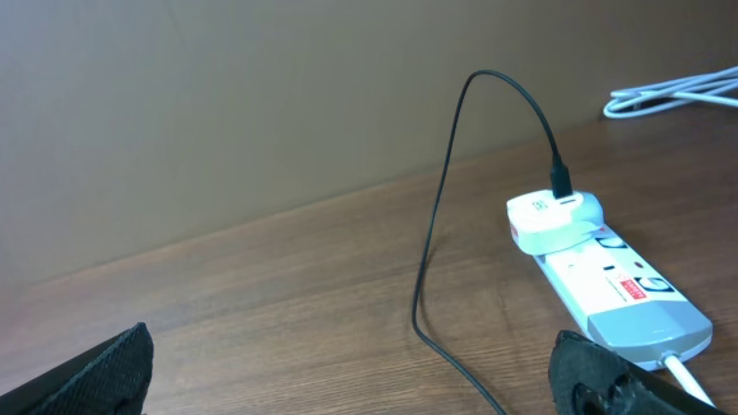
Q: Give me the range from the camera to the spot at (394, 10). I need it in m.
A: 0.530
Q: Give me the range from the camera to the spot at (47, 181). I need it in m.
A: 0.626
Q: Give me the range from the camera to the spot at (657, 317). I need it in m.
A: 0.269
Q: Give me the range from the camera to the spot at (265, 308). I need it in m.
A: 0.442
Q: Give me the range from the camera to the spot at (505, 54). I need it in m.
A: 0.559
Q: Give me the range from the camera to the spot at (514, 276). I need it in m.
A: 0.373
